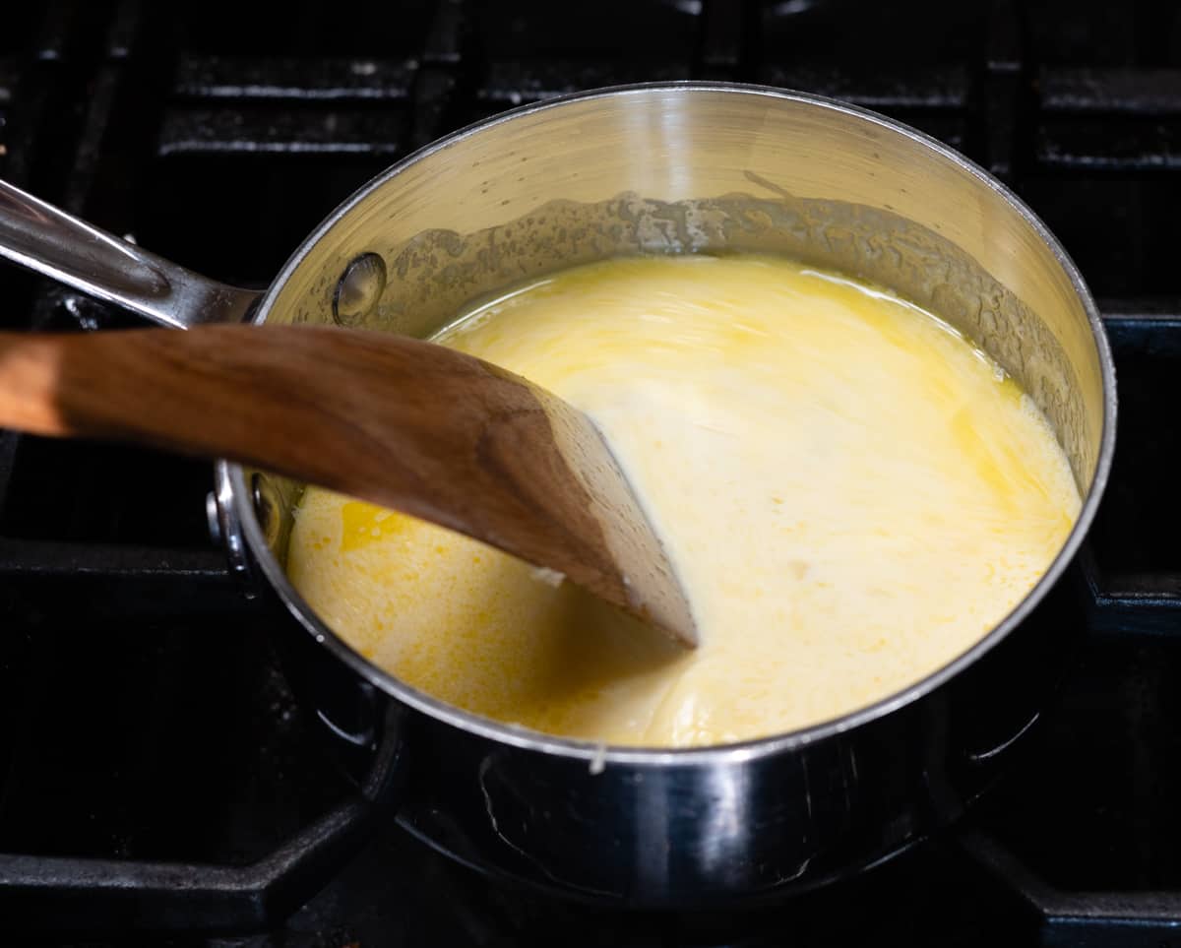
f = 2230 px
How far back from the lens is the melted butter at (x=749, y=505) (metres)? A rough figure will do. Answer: 0.41 metres
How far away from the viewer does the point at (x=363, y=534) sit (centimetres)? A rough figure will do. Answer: 42 centimetres
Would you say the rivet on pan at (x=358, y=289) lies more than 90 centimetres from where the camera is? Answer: No
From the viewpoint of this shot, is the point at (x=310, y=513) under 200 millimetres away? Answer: No
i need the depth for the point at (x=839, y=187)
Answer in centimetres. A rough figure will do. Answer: 44 centimetres
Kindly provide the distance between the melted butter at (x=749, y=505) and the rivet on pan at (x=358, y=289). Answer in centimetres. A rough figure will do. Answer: 9 centimetres
